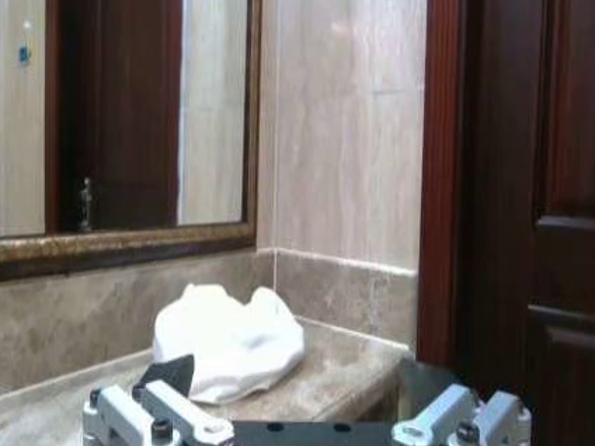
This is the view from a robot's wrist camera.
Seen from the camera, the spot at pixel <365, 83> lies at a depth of 41.0 in.
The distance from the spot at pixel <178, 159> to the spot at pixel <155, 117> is 7.5 in.
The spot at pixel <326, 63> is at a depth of 43.2 in.
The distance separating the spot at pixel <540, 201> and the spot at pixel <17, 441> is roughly 37.2 in.
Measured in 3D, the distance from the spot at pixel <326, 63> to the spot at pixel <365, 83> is 4.4 in.
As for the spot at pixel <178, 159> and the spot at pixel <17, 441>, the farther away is the spot at pixel <178, 159>.
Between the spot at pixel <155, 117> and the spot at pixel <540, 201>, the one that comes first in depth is the spot at pixel <540, 201>.
